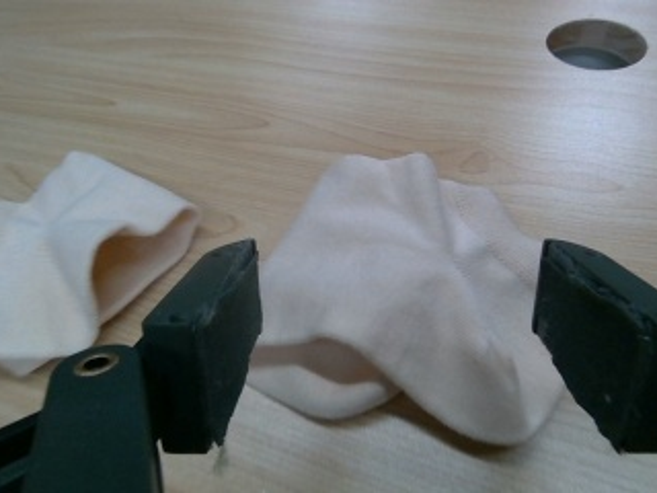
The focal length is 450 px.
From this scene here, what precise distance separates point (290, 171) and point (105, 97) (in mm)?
139

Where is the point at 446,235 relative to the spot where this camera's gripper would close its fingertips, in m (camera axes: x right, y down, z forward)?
(0.027, -0.011, 0.053)

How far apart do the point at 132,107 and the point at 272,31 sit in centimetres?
9.8

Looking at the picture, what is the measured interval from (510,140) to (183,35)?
225mm

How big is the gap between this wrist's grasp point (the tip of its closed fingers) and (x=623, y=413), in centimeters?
5.7

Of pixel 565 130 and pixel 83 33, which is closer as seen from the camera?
pixel 565 130

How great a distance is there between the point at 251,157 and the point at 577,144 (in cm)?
14.9

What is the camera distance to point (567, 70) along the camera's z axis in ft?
0.716

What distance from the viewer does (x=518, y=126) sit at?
200mm

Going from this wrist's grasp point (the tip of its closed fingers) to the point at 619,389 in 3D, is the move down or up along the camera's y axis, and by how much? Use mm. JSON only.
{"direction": "down", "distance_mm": 17}

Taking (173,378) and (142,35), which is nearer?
(173,378)

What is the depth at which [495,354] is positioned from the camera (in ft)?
0.455

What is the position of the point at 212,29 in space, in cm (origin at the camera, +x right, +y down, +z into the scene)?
(-7.6, -14.3, 30.0)

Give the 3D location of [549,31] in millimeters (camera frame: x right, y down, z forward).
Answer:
(124, -121, 240)

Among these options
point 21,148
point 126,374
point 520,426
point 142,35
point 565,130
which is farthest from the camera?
point 142,35

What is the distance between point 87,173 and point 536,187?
0.636 ft

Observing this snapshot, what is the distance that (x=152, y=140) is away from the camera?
237 mm

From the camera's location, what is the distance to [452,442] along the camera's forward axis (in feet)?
0.419

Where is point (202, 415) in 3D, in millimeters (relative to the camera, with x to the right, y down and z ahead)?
(-20, 26, 71)

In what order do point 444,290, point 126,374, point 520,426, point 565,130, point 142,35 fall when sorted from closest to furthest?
point 126,374, point 520,426, point 444,290, point 565,130, point 142,35

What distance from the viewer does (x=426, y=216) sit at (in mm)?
169

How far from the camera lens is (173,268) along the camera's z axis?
184 mm

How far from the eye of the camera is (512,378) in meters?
0.134

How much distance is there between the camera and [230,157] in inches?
8.64

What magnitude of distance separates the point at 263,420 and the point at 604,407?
10.0cm

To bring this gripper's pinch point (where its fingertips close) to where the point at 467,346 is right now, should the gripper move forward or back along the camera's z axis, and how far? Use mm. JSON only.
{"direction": "forward", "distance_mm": 30}

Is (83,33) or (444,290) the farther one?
(83,33)
